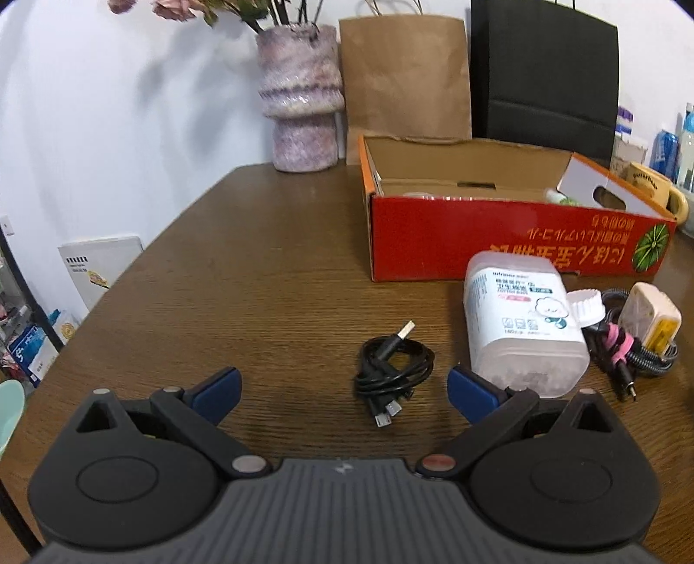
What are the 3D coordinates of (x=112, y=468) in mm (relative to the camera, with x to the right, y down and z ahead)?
(-48, 37, 46)

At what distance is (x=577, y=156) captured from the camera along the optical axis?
368 millimetres

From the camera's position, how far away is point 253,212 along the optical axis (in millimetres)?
383

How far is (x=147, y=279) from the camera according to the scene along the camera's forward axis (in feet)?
0.916

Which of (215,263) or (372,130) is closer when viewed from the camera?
(215,263)

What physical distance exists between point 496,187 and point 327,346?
373 millimetres

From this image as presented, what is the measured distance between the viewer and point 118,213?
704 mm

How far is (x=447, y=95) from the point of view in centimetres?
43.5

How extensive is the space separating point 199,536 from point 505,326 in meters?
0.153

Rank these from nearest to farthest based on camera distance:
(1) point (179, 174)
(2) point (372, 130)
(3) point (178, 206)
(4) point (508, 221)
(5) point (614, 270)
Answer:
(4) point (508, 221) < (5) point (614, 270) < (2) point (372, 130) < (1) point (179, 174) < (3) point (178, 206)

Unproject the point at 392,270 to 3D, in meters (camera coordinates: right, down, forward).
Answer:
(0.035, -0.015, 0.243)

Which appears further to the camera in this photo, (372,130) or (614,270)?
(372,130)

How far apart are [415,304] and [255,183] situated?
359mm

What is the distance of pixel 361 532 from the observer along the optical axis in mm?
41

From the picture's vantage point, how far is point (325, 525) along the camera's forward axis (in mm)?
42

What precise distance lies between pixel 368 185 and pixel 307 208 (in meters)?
0.173

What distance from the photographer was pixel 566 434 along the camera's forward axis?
2.38 inches

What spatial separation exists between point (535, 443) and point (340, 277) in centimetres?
21.3

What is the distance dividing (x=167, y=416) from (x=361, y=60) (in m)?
0.554

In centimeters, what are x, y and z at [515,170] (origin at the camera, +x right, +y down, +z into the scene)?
(25.1, -17.5, 40.6)

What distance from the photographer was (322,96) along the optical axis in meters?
0.424

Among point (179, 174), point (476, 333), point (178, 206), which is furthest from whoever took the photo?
point (178, 206)

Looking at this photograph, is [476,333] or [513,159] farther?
[513,159]
